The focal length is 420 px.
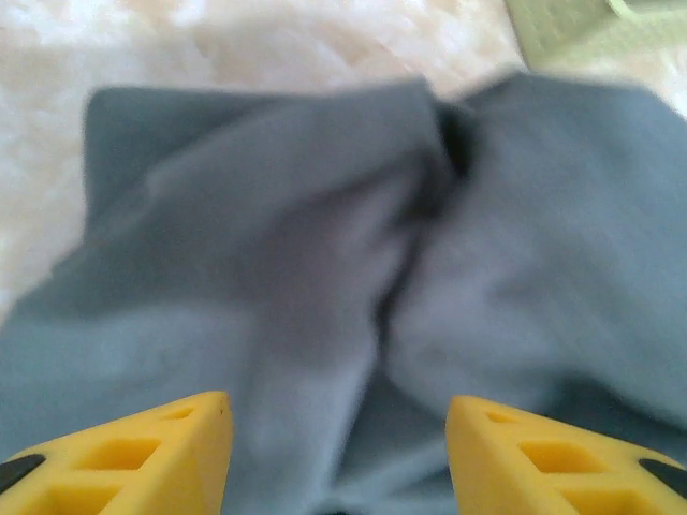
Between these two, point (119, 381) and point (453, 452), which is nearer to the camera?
point (453, 452)

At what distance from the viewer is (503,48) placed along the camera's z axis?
0.323m

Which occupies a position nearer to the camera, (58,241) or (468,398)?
(468,398)

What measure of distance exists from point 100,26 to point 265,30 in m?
0.095

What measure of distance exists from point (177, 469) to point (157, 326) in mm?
129

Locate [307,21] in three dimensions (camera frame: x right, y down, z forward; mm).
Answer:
(-19, -158, 277)

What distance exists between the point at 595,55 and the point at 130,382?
1.301 feet

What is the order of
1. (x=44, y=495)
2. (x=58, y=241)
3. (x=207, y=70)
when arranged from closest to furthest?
(x=44, y=495), (x=58, y=241), (x=207, y=70)

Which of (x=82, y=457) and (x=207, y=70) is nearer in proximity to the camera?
(x=82, y=457)

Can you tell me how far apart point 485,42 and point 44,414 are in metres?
0.363

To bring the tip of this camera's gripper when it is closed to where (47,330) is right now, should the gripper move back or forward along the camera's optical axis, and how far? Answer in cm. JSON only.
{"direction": "forward", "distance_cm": 8.9}

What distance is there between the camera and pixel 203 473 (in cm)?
7.7

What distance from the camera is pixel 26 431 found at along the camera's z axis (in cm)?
18.1

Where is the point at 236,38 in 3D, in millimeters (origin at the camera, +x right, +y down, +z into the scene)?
(-62, -139, 261)

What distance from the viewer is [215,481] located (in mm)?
83

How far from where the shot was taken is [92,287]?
0.604 feet

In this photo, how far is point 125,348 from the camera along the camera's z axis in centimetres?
18.2

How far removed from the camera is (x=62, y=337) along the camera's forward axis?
7.20 inches

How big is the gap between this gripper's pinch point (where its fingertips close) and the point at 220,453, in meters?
0.026

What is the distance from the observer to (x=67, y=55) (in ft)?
0.759

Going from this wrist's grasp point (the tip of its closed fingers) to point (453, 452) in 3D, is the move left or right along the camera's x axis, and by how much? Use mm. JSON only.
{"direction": "right", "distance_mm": 24}

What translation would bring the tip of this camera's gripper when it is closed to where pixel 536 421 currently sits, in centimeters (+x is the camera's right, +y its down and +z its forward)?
(3.6, -0.5, -1.7)

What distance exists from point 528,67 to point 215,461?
359 millimetres

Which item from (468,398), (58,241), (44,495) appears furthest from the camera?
(58,241)

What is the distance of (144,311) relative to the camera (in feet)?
0.600

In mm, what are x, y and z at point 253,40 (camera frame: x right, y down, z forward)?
(-52, -139, 264)

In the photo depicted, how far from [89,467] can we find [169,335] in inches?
4.82
